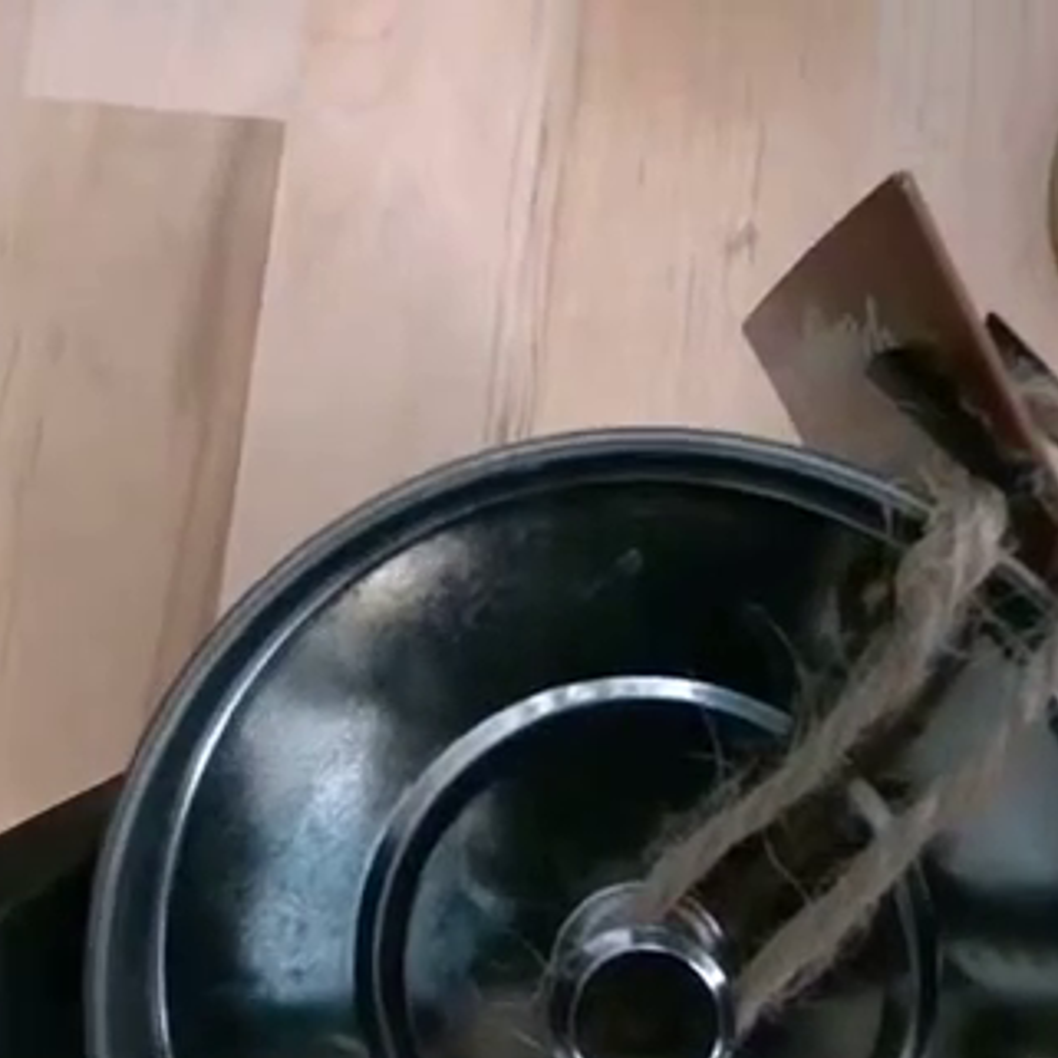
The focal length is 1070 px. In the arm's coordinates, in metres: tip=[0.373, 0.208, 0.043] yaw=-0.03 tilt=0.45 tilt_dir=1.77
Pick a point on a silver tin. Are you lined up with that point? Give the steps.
Silver tin: at (664, 858)
Where the gripper would land: (654, 775)
Offset right in the image ≈ 0.001 m
Offset up in the image ≈ -0.003 m
Image right, in the arm's axes = (cos(yaw), sin(yaw)) = (cos(-0.03), sin(-0.03)) = (1.000, -0.030)
Image up, in the arm's axes = (-sin(yaw), cos(yaw)) = (0.030, 1.000)
Move = offset right · image right + offset up · image up = 0.001 · (1.000, -0.030) + (-0.003) · (0.030, 1.000) = (0.001, -0.003) m
New position = tip + move = (0.373, 0.208) + (0.001, -0.003) = (0.374, 0.205) m
Distance to move = √(0.001² + (-0.003)²) = 0.003 m
Lined up (within 0.02 m)? 0.003 < 0.02, so yes
